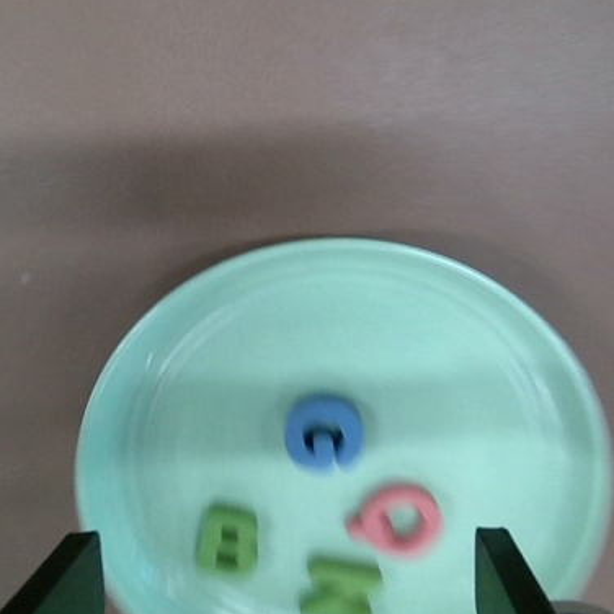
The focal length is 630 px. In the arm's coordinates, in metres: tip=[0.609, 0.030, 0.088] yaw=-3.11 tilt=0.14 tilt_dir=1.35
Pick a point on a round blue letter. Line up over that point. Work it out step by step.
Round blue letter: at (325, 433)
Where the gripper would land: (308, 407)
Gap right in the picture ≈ 0.007 m
Gap up in the picture ≈ -0.011 m
Picture right, in the arm's axes = (cos(yaw), sin(yaw)) = (cos(-3.11), sin(-3.11)) = (-1.000, -0.032)
Picture up, in the arm's axes = (-sin(yaw), cos(yaw)) = (0.032, -1.000)
Move = gap right * picture right + gap up * picture up = 0.007 * (-1.000, -0.032) + (-0.011) * (0.032, -1.000) = (-0.007, 0.011) m
New position = tip + move = (0.609, 0.030) + (-0.007, 0.011) = (0.602, 0.041) m
Distance to move = sqrt((-0.007)^2 + 0.011^2) = 0.013 m
Lined up already (within 0.02 m)? 0.013 < 0.02, so yes
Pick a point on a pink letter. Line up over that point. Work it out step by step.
Pink letter: at (395, 520)
Where the gripper would land: (308, 407)
Gap right in the picture ≈ 0.035 m
Gap up in the picture ≈ -0.053 m
Picture right, in the arm's axes = (cos(yaw), sin(yaw)) = (cos(-3.11), sin(-3.11)) = (-1.000, -0.032)
Picture up, in the arm's axes = (-sin(yaw), cos(yaw)) = (0.032, -1.000)
Move = gap right * picture right + gap up * picture up = 0.035 * (-1.000, -0.032) + (-0.053) * (0.032, -1.000) = (-0.037, 0.052) m
New position = tip + move = (0.609, 0.030) + (-0.037, 0.052) = (0.572, 0.082) m
Distance to move = sqrt((-0.037)^2 + 0.052^2) = 0.064 m
Lined up already (within 0.02 m)? 0.064 >= 0.02, so no
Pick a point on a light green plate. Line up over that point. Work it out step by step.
Light green plate: at (490, 358)
Where the gripper would land: (308, 407)
Gap right in the picture ≈ 0.070 m
Gap up in the picture ≈ 0.020 m
Picture right, in the arm's axes = (cos(yaw), sin(yaw)) = (cos(-3.11), sin(-3.11)) = (-1.000, -0.032)
Picture up, in the arm's axes = (-sin(yaw), cos(yaw)) = (0.032, -1.000)
Move = gap right * picture right + gap up * picture up = 0.070 * (-1.000, -0.032) + 0.020 * (0.032, -1.000) = (-0.069, -0.022) m
New position = tip + move = (0.609, 0.030) + (-0.069, -0.022) = (0.540, 0.008) m
Distance to move = sqrt((-0.069)^2 + (-0.022)^2) = 0.072 m
Lined up already (within 0.02 m)? 0.072 >= 0.02, so no
